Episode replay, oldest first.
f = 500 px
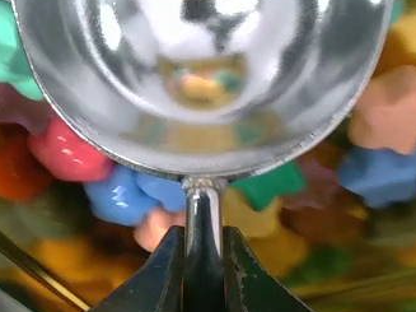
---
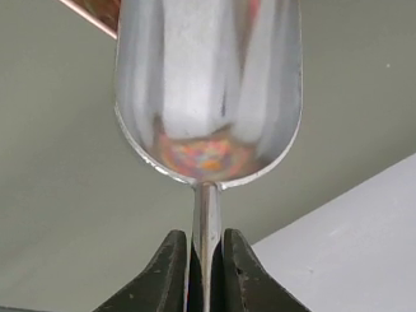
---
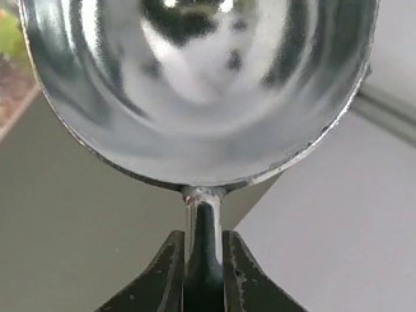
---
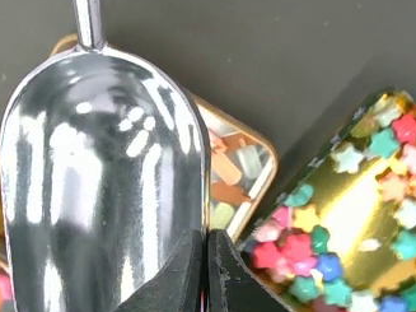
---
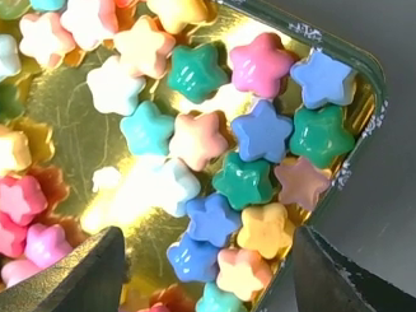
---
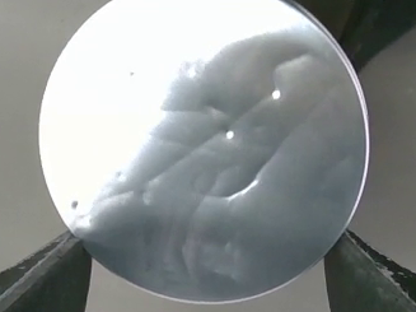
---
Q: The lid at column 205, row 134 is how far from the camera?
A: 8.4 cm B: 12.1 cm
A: B: 12.1 cm
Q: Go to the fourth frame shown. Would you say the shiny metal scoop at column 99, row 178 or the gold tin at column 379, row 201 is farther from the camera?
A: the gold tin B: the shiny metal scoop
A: A: the gold tin
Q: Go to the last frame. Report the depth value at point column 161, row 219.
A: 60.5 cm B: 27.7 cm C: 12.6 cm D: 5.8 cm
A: C: 12.6 cm
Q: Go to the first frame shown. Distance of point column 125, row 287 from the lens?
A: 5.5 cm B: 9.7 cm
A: B: 9.7 cm
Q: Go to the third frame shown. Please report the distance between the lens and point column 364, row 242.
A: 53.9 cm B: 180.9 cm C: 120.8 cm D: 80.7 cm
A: A: 53.9 cm
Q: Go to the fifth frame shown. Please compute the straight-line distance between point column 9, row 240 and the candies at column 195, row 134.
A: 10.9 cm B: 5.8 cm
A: A: 10.9 cm
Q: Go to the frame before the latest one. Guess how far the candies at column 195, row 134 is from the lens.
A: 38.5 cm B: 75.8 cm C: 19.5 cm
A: C: 19.5 cm
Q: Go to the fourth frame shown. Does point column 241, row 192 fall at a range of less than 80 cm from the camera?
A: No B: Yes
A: B: Yes
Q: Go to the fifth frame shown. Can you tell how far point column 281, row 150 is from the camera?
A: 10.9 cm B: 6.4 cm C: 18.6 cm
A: C: 18.6 cm
